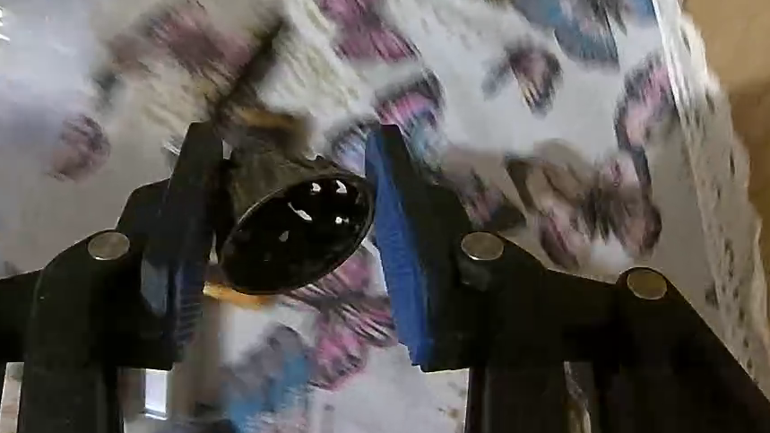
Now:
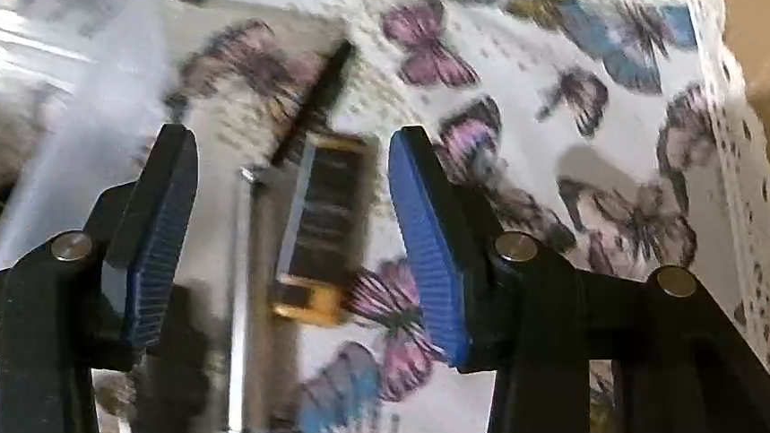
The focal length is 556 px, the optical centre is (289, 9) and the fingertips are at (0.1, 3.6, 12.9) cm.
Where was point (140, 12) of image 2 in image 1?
out of view
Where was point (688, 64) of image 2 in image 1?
[648, 37]
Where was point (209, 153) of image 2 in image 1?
[140, 131]
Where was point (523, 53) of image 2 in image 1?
[467, 27]
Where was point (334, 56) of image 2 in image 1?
[268, 34]
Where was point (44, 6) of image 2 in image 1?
out of view
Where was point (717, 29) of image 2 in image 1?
out of view
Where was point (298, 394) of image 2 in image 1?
[223, 378]
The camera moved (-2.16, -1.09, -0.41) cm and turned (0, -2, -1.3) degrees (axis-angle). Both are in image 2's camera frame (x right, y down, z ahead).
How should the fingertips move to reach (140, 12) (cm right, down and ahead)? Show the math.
Match in image 1: out of view, so can't triangulate
Estimated depth: about 18.8 cm
Right of the camera: about -5.2 cm
Down from the camera: about 0.1 cm
Offset = (right, down, depth) - fingertips = (-5.2, 0.1, 18.8) - (0.1, 3.6, 12.9) = (-5.3, -3.5, 5.9) cm
If I closed now, would that point be between the fingertips? no
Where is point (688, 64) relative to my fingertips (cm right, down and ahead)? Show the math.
Match in image 1: (648, 37)
Lens distortion: too large to triangulate
Estimated depth: about 23.8 cm
Right of the camera: about 21.3 cm
Down from the camera: about 2.9 cm
Offset = (right, down, depth) - fingertips = (21.3, 2.9, 23.8) - (0.1, 3.6, 12.9) = (21.2, -0.7, 10.9) cm
If I closed now, would that point be between the fingertips? no
